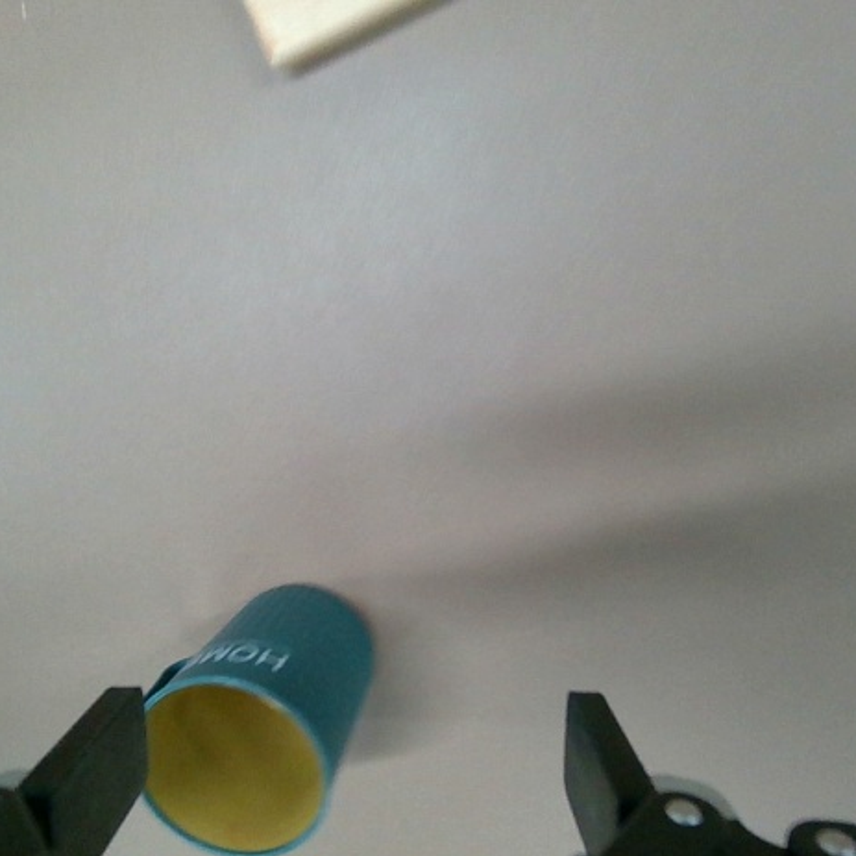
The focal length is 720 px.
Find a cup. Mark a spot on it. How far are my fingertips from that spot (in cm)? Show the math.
Where the fingertips would meet: at (364, 707), depth ≈ 16.4 cm
Cup: at (298, 701), depth ≈ 27.3 cm
Ahead = object depth - fingertip depth = 27.3 - 16.4 = 10.9 cm
Right of the fingertips ≈ -3.2 cm
Down from the fingertips ≈ 3.8 cm
Straight-line distance = √(ahead² + right² + down²) = √(10.9² + (-3.2)² + 3.8²) = 12.0 cm
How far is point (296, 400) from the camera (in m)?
0.341
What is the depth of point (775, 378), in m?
0.302
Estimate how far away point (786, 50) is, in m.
0.276
